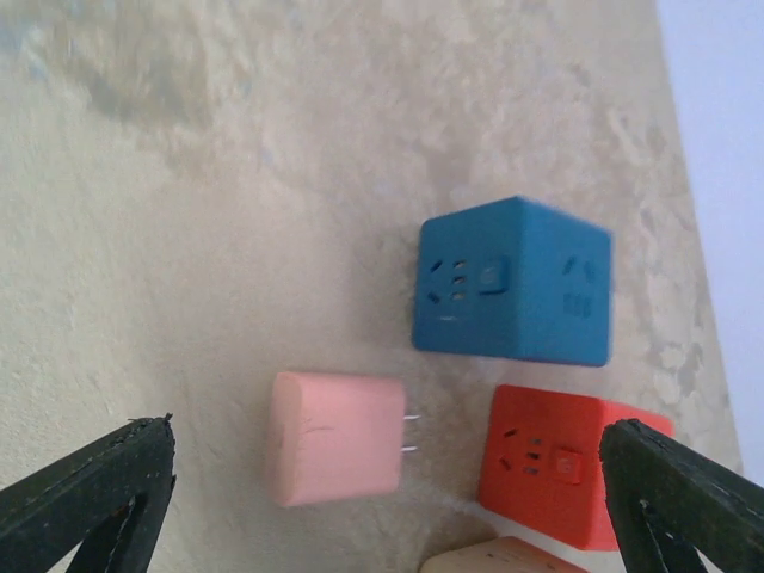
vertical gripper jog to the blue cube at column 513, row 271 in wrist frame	Up 0.003 meters.
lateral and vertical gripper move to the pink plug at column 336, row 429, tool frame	Left 0.016 meters, then down 0.038 meters.
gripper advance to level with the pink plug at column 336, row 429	0.046 meters.
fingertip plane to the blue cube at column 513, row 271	0.080 meters.
